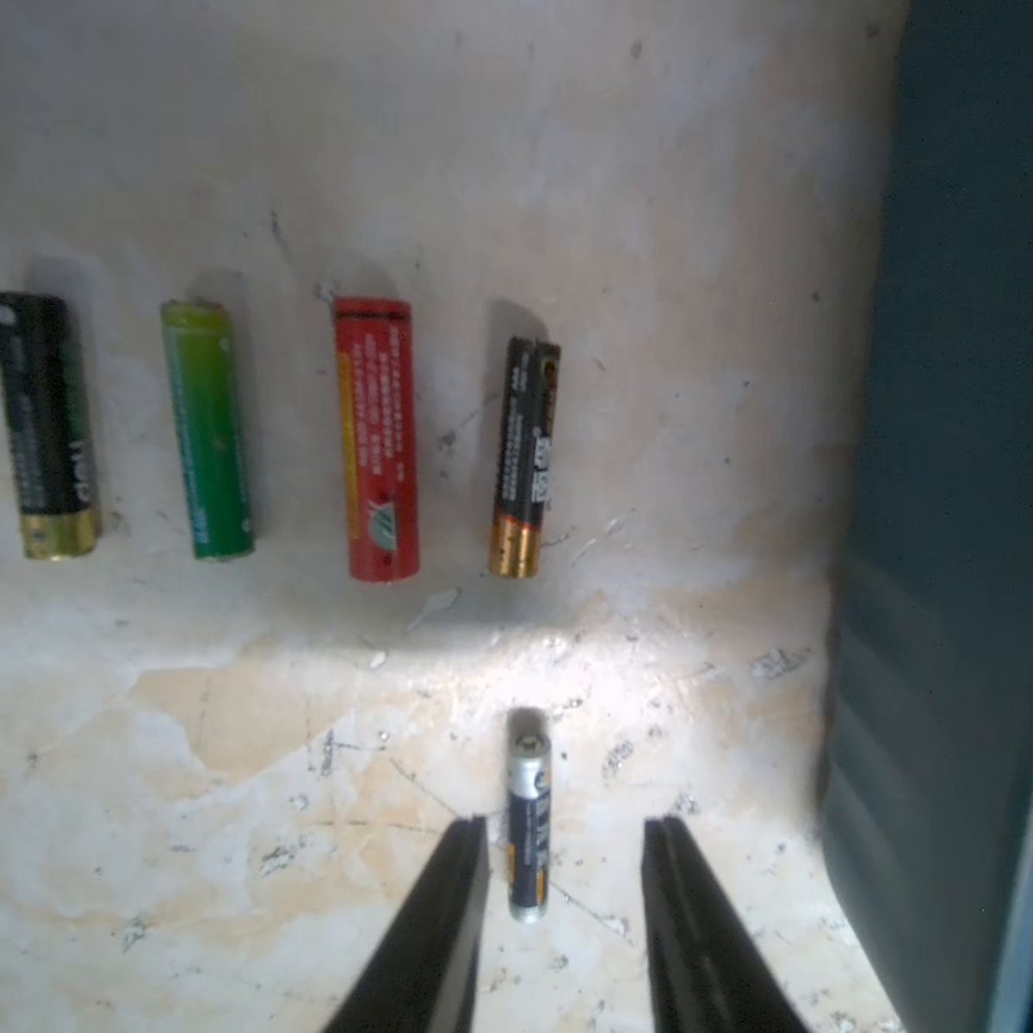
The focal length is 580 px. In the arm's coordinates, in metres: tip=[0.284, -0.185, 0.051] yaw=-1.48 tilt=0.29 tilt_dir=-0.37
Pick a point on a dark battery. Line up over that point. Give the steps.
Dark battery: at (528, 747)
Spot straight below the gripper: (559, 716)
Error right in the picture: about -0.007 m
Error up in the picture: about -0.003 m
Picture right, in the arm's axes = (cos(yaw), sin(yaw)) = (cos(-1.48), sin(-1.48)) = (0.091, -0.996)
Picture up, in the arm's axes = (-sin(yaw), cos(yaw)) = (0.996, 0.091)
Move = error right * picture right + error up * picture up = -0.007 * (0.091, -0.996) + (-0.003) * (0.996, 0.091) = (-0.004, 0.007) m
Target = tip + move = (0.284, -0.185) + (-0.004, 0.007) = (0.280, -0.178) m
Distance to move = sqrt((-0.004)^2 + 0.007^2) = 0.008 m
Already lined up (within 0.02 m)? 0.008 < 0.02, so yes
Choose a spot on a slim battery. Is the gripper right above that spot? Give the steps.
Slim battery: at (195, 320)
Spot straight below the gripper: (559, 716)
Error right in the picture: about -0.061 m
Error up in the picture: about 0.080 m
Picture right, in the arm's axes = (cos(yaw), sin(yaw)) = (cos(-1.48), sin(-1.48)) = (0.091, -0.996)
Picture up, in the arm's axes = (-sin(yaw), cos(yaw)) = (0.996, 0.091)
Move = error right * picture right + error up * picture up = -0.061 * (0.091, -0.996) + 0.080 * (0.996, 0.091) = (0.074, 0.068) m
Target = tip + move = (0.284, -0.185) + (0.074, 0.068) = (0.358, -0.117) m
Distance to move = sqrt(0.074^2 + 0.068^2) = 0.100 m
Lined up (within 0.02 m)? 0.100 >= 0.02, so no
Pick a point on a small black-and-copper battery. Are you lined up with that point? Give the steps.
Small black-and-copper battery: at (535, 356)
Spot straight below the gripper: (559, 716)
Error right in the picture: about -0.005 m
Error up in the picture: about 0.074 m
Picture right, in the arm's axes = (cos(yaw), sin(yaw)) = (cos(-1.48), sin(-1.48)) = (0.091, -0.996)
Picture up, in the arm's axes = (-sin(yaw), cos(yaw)) = (0.996, 0.091)
Move = error right * picture right + error up * picture up = -0.005 * (0.091, -0.996) + 0.074 * (0.996, 0.091) = (0.073, 0.012) m
Target = tip + move = (0.284, -0.185) + (0.073, 0.012) = (0.357, -0.173) m
Distance to move = sqrt(0.073^2 + 0.012^2) = 0.074 m
Lined up (within 0.02 m)? 0.074 >= 0.02, so no
